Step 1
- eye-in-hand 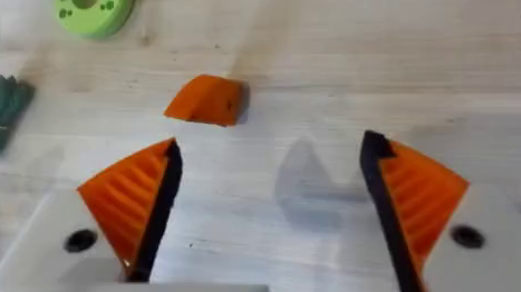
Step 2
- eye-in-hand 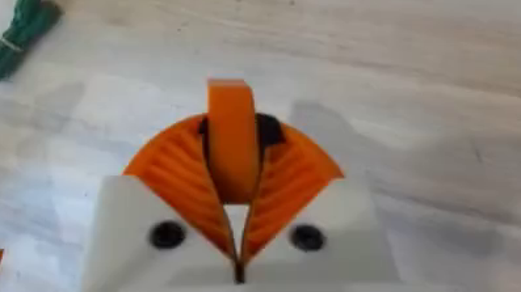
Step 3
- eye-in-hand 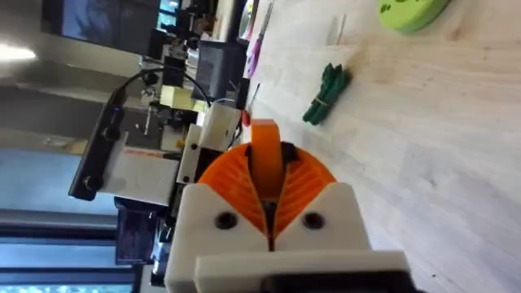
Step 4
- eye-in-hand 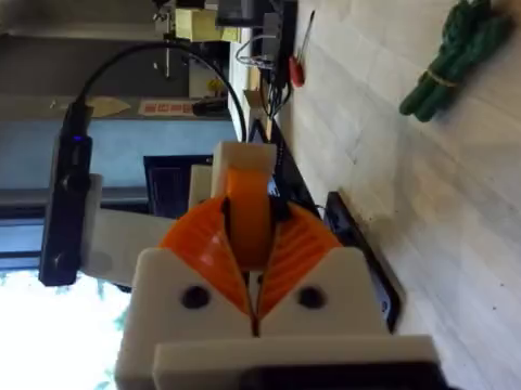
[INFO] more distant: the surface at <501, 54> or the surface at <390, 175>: The surface at <390, 175>
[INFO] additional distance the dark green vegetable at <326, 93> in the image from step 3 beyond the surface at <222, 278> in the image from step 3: 30.7 cm
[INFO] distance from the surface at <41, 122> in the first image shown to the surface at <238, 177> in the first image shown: 23.6 cm
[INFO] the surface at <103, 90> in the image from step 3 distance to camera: 552.4 cm
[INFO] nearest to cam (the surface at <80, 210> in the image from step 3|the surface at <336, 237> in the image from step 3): The surface at <336, 237> in the image from step 3
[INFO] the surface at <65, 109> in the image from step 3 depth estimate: 496.7 cm
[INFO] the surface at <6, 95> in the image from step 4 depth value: 381.1 cm
